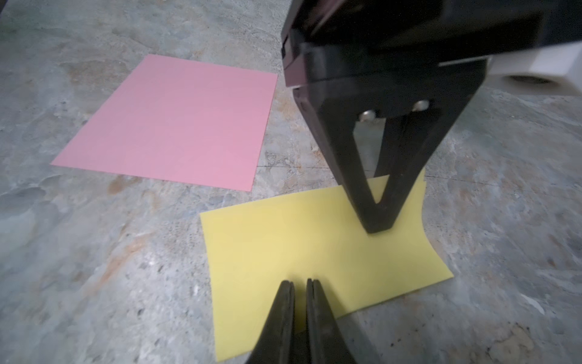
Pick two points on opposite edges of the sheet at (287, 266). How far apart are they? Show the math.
True span: about 11.9 cm
Edge pixels: (211, 287), (424, 230)
Span in pixels = sqrt((424 - 211)^2 + (287 - 230)^2) = 220 px
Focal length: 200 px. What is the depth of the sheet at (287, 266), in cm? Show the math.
Depth = focal length * true span / span in pixels = 200 * 11.9 / 220 = 10.8 cm
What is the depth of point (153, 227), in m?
0.11
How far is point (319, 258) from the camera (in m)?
0.10
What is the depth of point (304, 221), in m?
0.12
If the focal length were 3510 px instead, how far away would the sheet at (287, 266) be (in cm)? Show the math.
Depth = focal length * true span / span in pixels = 3510 * 11.9 / 220 = 189.9 cm
